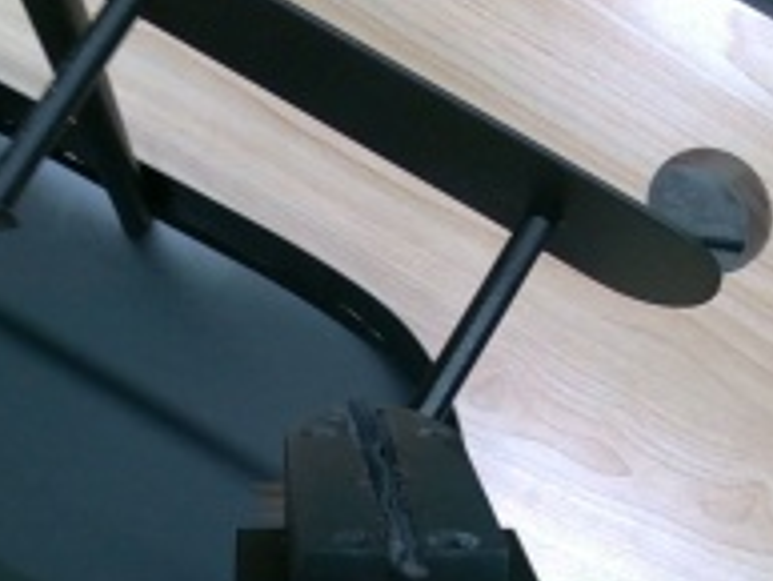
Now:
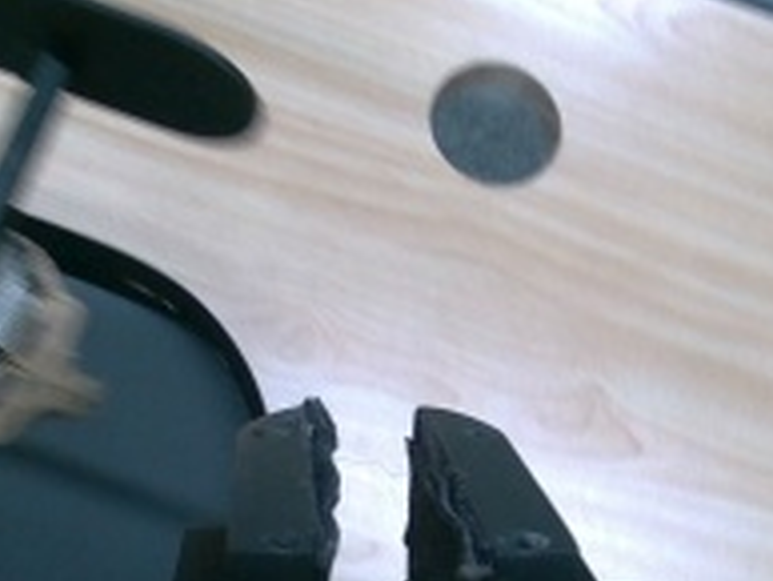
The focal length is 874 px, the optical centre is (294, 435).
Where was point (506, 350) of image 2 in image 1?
[682, 432]
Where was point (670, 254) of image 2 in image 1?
out of view
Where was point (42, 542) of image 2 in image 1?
[224, 538]
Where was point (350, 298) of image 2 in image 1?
[544, 356]
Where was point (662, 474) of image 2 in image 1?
out of view
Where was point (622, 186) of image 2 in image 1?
out of view
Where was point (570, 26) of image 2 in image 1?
out of view
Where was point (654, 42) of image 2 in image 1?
out of view
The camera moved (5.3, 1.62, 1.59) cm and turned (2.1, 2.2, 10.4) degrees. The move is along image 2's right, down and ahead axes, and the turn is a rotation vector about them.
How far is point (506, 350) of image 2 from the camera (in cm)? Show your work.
Same point in image 1: (682, 432)
Lens distortion: small
Without the rotation = (682, 432) rotated by (-2.1, -2.2, -10.4) degrees = (638, 398)
Disparity in x = 638 - 506 = 132 px
Pixels from centre = 638 - 294 = 344 px
Depth = (focal length * move right - pixels from centre * move ahead) / disparity = (874 * 5.3 - 344 * 1.59) / 132 = (4632.2 - 546.96) / 132 = 4085.24 / 132 = 30.9 cm
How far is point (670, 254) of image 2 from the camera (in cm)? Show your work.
Same point in image 1: out of view, so can't triangulate
Depth by eye: about 31.8 cm
